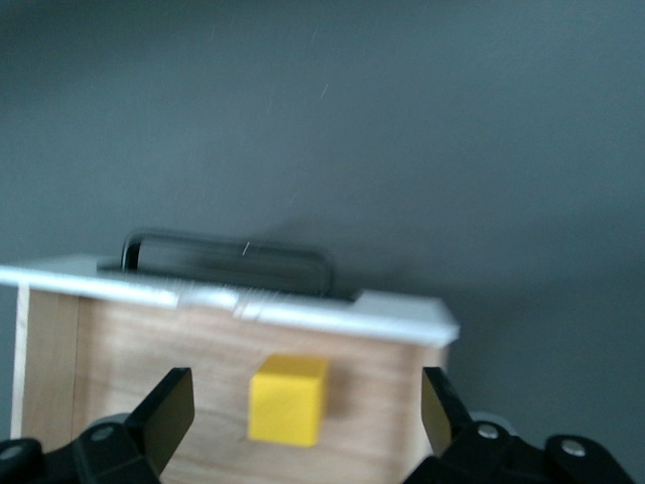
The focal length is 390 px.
lens-to-block distance: 27.1cm
closest to lens, point x=360, y=416 or point x=315, y=387: point x=315, y=387
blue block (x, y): no blue block visible
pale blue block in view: no
